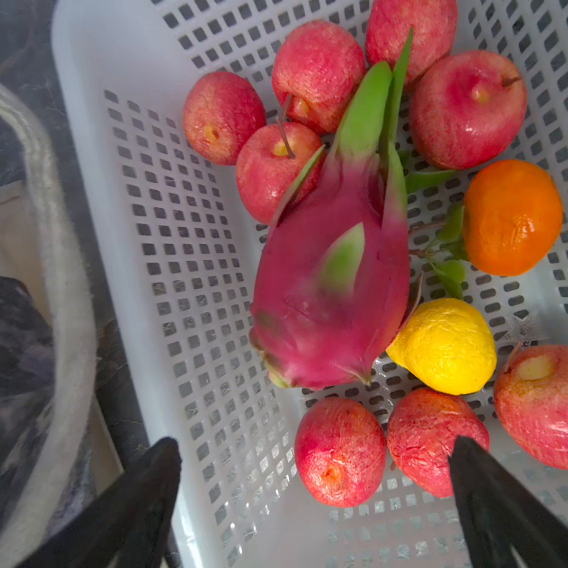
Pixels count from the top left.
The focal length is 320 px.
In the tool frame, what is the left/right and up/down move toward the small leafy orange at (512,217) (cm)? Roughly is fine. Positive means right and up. 10, 4
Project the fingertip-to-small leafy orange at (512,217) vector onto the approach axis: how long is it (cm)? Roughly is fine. 10
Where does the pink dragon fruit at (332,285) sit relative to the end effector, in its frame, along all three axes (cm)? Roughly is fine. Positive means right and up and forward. 1, 2, 6
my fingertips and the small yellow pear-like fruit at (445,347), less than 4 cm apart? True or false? False
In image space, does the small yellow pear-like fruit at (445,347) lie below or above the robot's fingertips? Above
